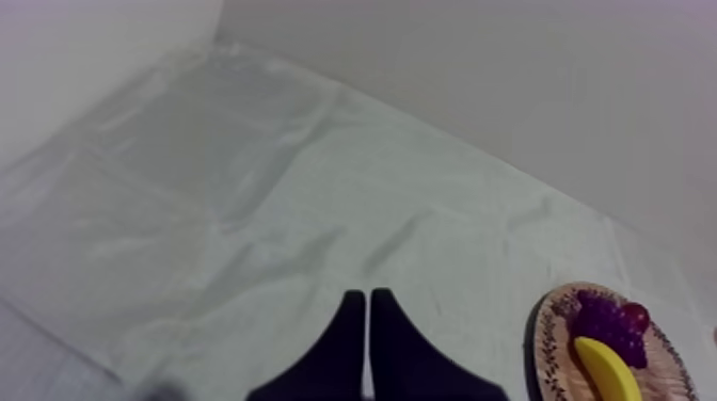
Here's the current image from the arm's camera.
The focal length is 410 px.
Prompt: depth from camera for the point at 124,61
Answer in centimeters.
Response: Roughly 46.2 centimeters.

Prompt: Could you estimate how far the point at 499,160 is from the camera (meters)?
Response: The camera is 0.675 meters from the point at 499,160.

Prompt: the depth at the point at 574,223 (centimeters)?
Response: Close to 61.7 centimeters.

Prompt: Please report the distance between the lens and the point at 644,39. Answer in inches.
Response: Maybe 20.4 inches.

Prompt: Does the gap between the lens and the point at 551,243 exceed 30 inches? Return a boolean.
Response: false

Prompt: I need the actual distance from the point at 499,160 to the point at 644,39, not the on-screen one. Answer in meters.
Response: The distance is about 0.341 meters.

